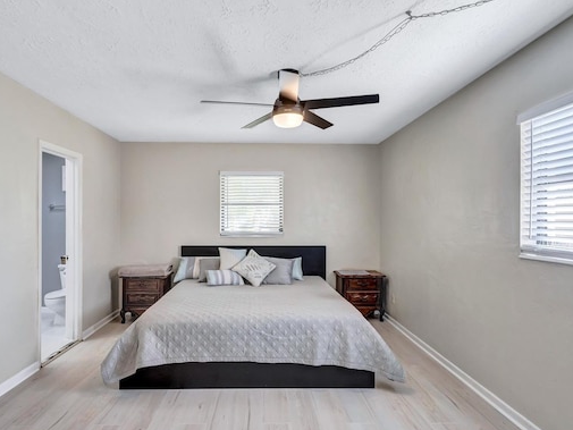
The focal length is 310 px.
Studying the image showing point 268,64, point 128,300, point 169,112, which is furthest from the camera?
point 128,300

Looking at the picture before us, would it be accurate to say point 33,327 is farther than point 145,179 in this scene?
No

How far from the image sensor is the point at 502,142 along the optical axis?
2393 millimetres

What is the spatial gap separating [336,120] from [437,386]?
9.10ft

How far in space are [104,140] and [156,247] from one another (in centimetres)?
163

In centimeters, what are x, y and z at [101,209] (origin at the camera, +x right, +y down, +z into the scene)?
(-243, -7, 392)

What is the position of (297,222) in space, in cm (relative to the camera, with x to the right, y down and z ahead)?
(15, 12, 471)

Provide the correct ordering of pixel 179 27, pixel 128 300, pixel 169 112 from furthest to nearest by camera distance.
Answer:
pixel 128 300 → pixel 169 112 → pixel 179 27

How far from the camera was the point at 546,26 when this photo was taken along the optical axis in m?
1.95

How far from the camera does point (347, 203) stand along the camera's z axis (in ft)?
15.7

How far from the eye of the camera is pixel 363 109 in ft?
10.8

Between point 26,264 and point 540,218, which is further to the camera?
point 26,264

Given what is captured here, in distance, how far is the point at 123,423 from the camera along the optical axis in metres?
2.04

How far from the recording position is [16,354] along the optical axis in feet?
8.03

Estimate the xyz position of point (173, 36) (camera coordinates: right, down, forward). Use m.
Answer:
(-0.71, -1.10, 1.90)

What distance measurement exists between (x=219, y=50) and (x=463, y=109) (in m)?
2.11

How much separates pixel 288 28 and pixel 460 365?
3.00 m

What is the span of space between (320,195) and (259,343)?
8.80ft

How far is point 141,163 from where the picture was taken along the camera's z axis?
4502 mm

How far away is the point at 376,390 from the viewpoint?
2.57 m

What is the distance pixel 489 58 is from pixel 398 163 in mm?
1949

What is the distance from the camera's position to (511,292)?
2280mm

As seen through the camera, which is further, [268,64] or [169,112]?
[169,112]
